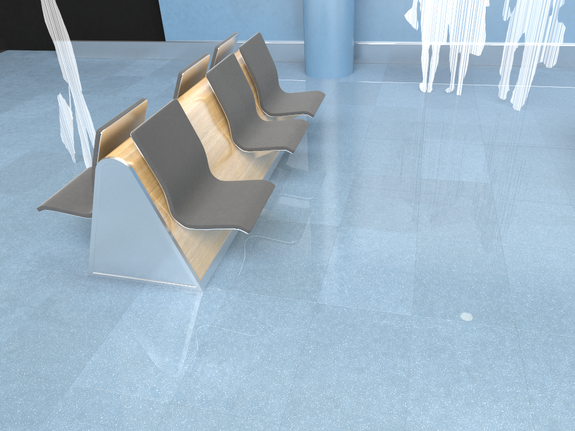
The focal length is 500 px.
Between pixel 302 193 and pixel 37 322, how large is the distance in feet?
6.19

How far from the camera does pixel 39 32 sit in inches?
301

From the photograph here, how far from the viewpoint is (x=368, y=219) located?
10.8 feet

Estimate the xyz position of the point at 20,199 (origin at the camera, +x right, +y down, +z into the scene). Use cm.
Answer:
(-202, -12, 376)

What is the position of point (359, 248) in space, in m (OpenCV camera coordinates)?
(0.43, 0.20, 3.02)

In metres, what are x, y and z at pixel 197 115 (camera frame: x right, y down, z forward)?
(-0.56, -0.62, 3.09)

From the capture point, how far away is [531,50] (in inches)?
174

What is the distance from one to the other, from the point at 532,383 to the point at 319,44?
447 cm

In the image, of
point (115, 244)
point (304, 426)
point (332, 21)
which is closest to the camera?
point (304, 426)

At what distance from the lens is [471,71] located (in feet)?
19.1

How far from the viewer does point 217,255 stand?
2.96 m

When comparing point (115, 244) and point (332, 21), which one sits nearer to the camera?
point (115, 244)

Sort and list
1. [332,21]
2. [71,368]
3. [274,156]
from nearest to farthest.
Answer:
[71,368]
[274,156]
[332,21]

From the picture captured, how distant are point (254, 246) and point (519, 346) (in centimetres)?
156

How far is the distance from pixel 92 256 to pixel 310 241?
4.21 feet

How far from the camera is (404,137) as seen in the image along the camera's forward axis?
171 inches

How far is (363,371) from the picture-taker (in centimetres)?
224

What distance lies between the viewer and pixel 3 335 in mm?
2546

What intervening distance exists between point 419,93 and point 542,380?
372cm

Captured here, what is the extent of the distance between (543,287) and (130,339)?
7.09 ft

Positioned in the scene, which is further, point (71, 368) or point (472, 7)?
point (472, 7)

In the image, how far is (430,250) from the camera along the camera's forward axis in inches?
117

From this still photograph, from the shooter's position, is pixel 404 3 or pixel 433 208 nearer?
pixel 433 208
